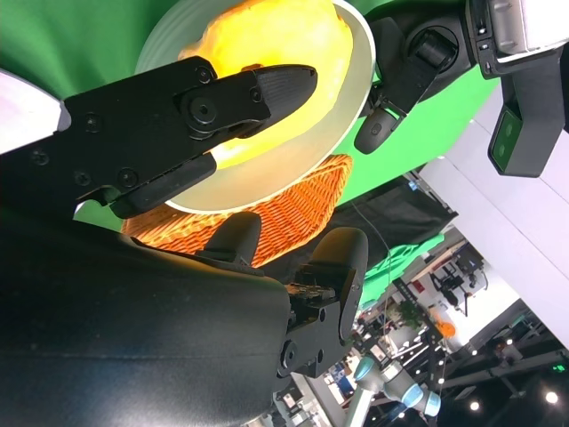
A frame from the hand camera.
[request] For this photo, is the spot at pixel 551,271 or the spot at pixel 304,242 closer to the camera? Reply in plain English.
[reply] Comparing the spot at pixel 551,271 and the spot at pixel 304,242, the smaller distance from the camera belongs to the spot at pixel 304,242.
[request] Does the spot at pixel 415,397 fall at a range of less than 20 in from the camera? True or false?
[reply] false
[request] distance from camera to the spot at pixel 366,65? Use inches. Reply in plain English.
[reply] The distance between the camera and the spot at pixel 366,65 comes out to 10.8 in.
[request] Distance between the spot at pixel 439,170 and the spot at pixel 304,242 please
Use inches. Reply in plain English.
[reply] Measured point to point, the spot at pixel 439,170 and the spot at pixel 304,242 are 99.9 in apart.
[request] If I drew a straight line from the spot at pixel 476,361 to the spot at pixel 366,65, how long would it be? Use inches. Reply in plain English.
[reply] From the spot at pixel 476,361 to the spot at pixel 366,65 it is 246.9 in.
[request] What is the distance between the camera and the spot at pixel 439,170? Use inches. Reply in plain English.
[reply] The camera is separated from the spot at pixel 439,170 by 108.5 in.
